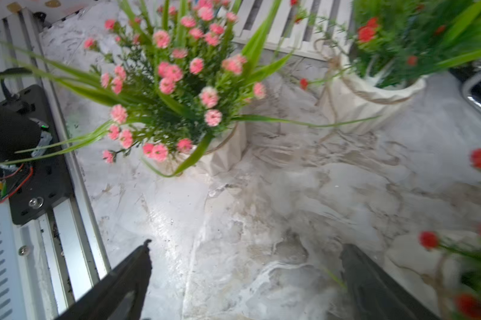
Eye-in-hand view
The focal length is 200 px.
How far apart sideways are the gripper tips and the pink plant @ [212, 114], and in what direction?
2.4 cm left.
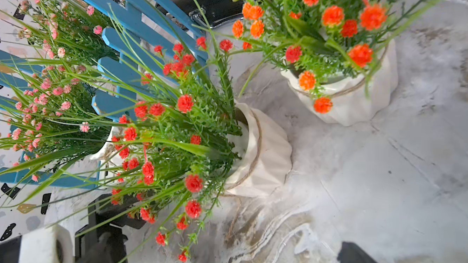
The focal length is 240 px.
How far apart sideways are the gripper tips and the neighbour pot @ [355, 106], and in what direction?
10.9 cm right.
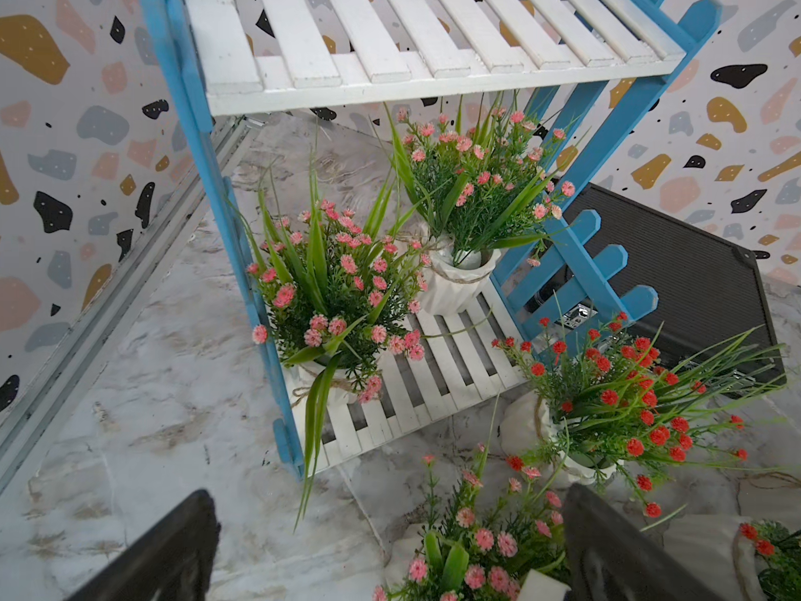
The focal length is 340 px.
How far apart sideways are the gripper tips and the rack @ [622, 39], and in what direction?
13.2 cm right.
